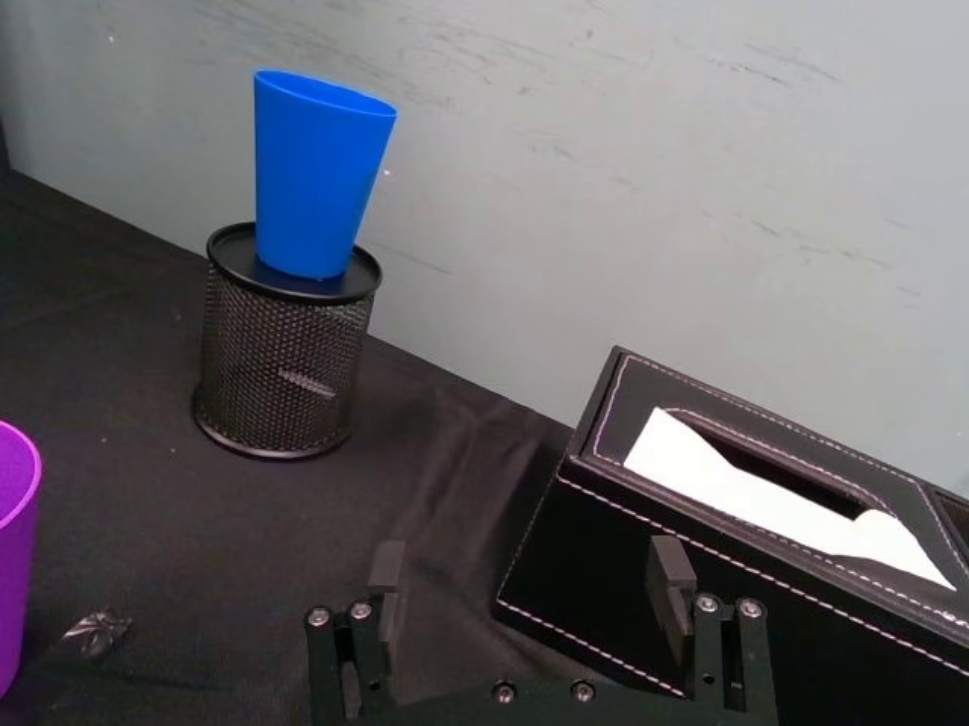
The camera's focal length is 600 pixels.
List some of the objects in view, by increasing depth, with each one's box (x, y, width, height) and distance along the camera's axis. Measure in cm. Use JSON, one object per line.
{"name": "black leather tissue box", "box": [494, 348, 475, 376], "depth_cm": 21.0}
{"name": "white tissue", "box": [624, 408, 331, 182], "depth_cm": 24.3}
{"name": "blue plastic cup", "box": [254, 70, 143, 210], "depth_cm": 24.7}
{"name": "black mesh pen holder", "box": [192, 222, 190, 238], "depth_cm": 27.8}

